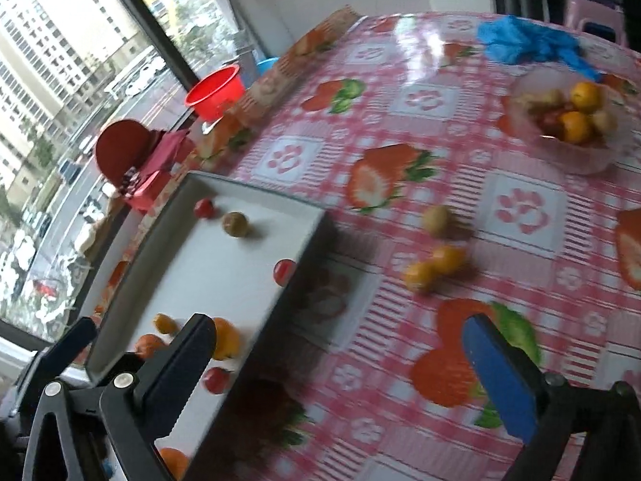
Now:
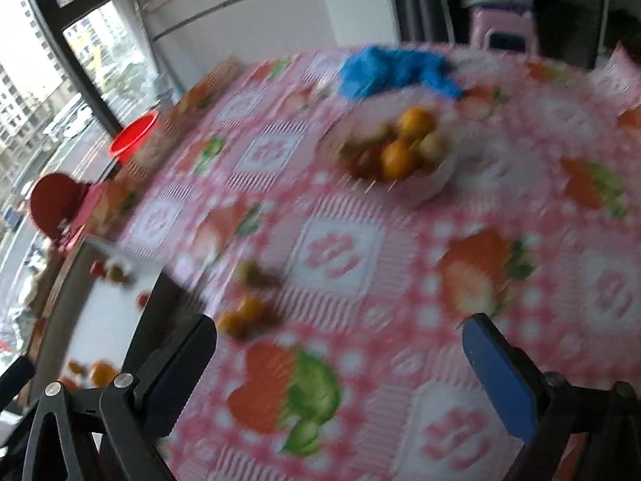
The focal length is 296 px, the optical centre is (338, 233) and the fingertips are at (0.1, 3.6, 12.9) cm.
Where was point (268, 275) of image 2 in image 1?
[457, 225]
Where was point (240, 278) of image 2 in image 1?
[423, 225]
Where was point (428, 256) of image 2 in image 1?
[604, 225]
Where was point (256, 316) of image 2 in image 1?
[452, 268]
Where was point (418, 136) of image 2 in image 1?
[590, 109]
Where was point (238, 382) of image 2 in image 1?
[425, 346]
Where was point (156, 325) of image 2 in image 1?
[303, 274]
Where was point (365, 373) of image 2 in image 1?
[562, 334]
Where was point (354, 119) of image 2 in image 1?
[530, 81]
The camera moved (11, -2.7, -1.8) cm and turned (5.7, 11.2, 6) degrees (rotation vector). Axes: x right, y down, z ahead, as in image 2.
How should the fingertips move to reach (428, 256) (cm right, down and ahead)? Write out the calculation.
Same point in image 1: (604, 225)
Lens distortion: too large to triangulate
Depth by eye ≈ 22.7 cm
Right of the camera ≈ 7.2 cm
Down from the camera ≈ 1.9 cm
From the fingertips = (right, down, depth) − fingertips = (7.2, 1.9, 22.7) − (0.1, 3.6, 12.9) = (7.1, -1.7, 9.8) cm
Between the fingers? no
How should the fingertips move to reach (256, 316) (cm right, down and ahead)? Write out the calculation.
Same point in image 1: (452, 268)
Lens distortion: too large to triangulate
Depth by eye ≈ 21.9 cm
Right of the camera ≈ -6.5 cm
Down from the camera ≈ 6.6 cm
From the fingertips = (right, down, depth) − fingertips = (-6.5, 6.6, 21.9) − (0.1, 3.6, 12.9) = (-6.6, 3.0, 9.0) cm
Between the fingers? no
